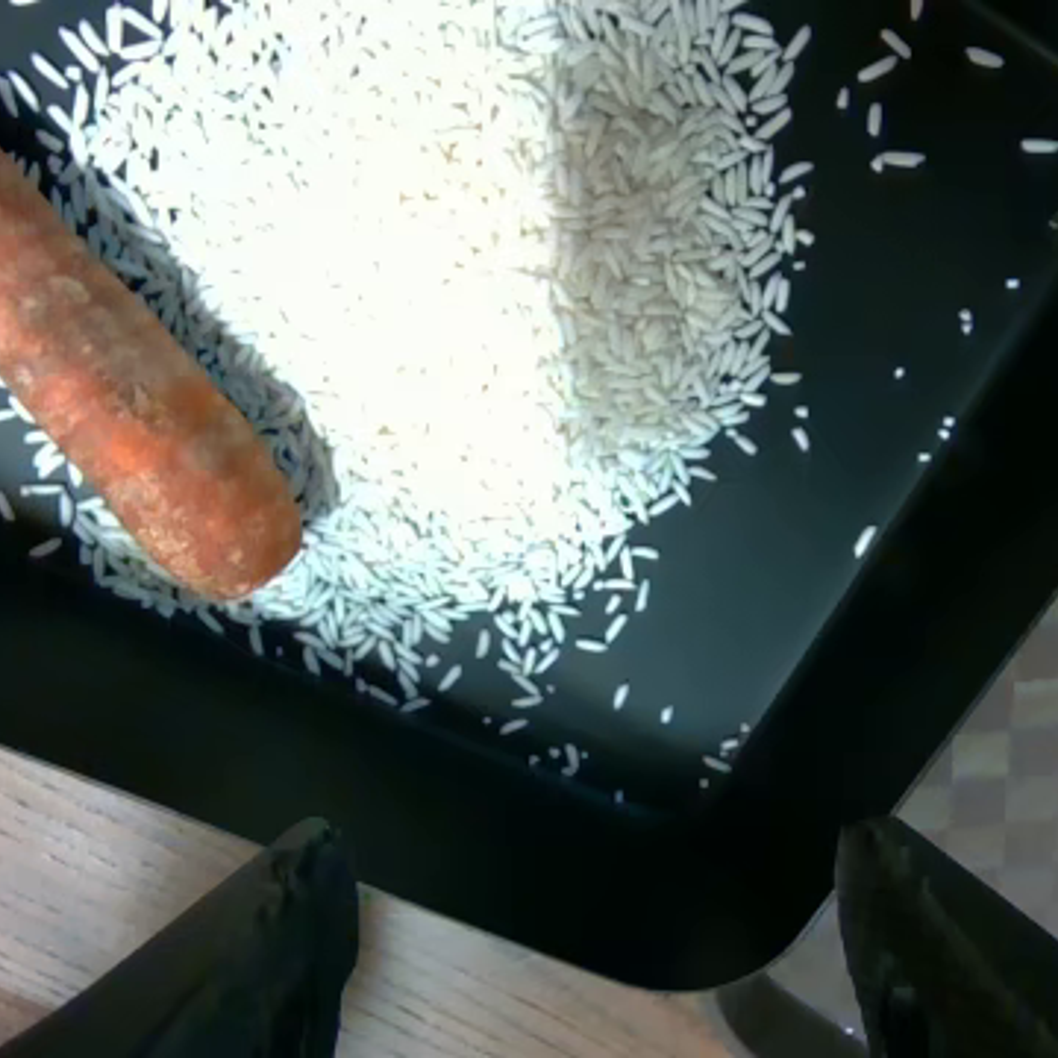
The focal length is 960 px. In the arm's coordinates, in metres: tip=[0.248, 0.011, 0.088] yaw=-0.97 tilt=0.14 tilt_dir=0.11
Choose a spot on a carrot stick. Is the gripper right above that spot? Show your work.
Carrot stick: at (101, 377)
Where the gripper would land: (554, 537)
Offset right in the image: about -0.071 m
Offset up in the image: about 0.036 m
Image right, in the arm's axes = (cos(yaw), sin(yaw)) = (cos(-0.97), sin(-0.97)) = (0.565, -0.825)
Image up, in the arm's axes = (-sin(yaw), cos(yaw)) = (0.825, 0.565)
Move = offset right * image right + offset up * image up = -0.071 * (0.565, -0.825) + 0.036 * (0.825, 0.565) = (-0.010, 0.079) m
New position = tip + move = (0.248, 0.011) + (-0.010, 0.079) = (0.238, 0.090) m
Distance to move = sqrt((-0.010)^2 + 0.079^2) = 0.080 m
Lined up (within 0.02 m)? 0.080 >= 0.02, so no
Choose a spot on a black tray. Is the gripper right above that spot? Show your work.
Black tray: at (656, 894)
Where the gripper would land: (554, 537)
Offset right in the image: about 0.020 m
Offset up in the image: about -0.075 m
Image right, in the arm's axes = (cos(yaw), sin(yaw)) = (cos(-0.97), sin(-0.97)) = (0.565, -0.825)
Image up, in the arm's axes = (-sin(yaw), cos(yaw)) = (0.825, 0.565)
Move = offset right * image right + offset up * image up = 0.020 * (0.565, -0.825) + (-0.075) * (0.825, 0.565) = (-0.051, -0.059) m
New position = tip + move = (0.248, 0.011) + (-0.051, -0.059) = (0.197, -0.048) m
Distance to move = sqrt((-0.051)^2 + (-0.059)^2) = 0.078 m
Lined up (within 0.02 m)? 0.078 >= 0.02, so no
